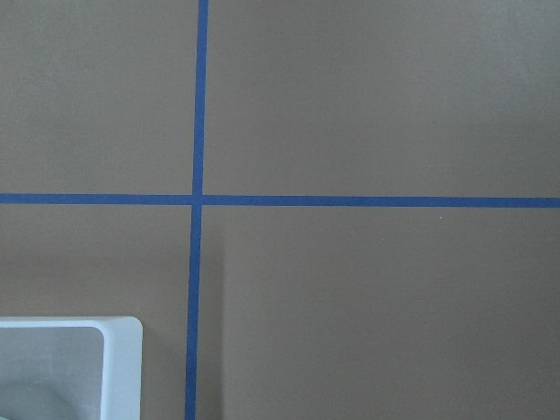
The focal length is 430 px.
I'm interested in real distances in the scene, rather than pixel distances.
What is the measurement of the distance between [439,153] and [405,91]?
0.234ft

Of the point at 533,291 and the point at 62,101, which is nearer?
the point at 533,291

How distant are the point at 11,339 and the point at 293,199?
29.9 centimetres

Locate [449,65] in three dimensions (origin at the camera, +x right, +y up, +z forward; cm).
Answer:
(17.4, 14.8, 43.5)

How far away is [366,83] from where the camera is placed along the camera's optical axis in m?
0.433

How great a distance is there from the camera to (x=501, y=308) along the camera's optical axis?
40.4 cm

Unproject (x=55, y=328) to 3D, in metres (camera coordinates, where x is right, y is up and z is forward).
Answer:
(-0.213, -0.113, 0.404)

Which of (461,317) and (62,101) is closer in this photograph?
(461,317)

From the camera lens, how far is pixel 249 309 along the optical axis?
406 mm

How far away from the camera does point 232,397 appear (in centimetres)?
39.6

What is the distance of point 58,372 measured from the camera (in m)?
0.399

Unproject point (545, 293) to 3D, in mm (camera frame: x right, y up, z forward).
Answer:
(256, -80, 406)

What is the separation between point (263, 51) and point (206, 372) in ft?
1.056

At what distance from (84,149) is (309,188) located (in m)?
0.228

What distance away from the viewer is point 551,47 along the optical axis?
43.7 centimetres

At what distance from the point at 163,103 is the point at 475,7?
1.113 feet

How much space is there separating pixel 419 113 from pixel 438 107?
0.068 feet

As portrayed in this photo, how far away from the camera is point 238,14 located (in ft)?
1.455

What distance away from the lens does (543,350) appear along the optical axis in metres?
0.399

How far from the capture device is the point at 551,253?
410mm

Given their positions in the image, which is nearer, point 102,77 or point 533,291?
point 533,291
